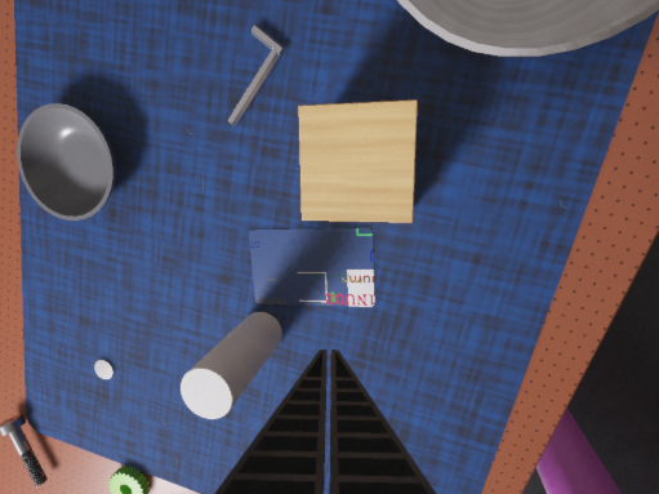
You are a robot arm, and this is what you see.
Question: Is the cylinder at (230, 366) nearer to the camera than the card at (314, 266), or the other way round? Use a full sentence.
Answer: Of the card at (314, 266) and the cylinder at (230, 366), nearest the camera position is the cylinder.

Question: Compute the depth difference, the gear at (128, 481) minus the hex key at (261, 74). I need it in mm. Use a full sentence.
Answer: The difference in camera distance, the gear at (128, 481) minus the hex key at (261, 74), is 97mm.

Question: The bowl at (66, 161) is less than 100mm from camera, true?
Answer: no

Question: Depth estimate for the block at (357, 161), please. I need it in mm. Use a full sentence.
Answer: The block at (357, 161) sits 176mm from the camera.

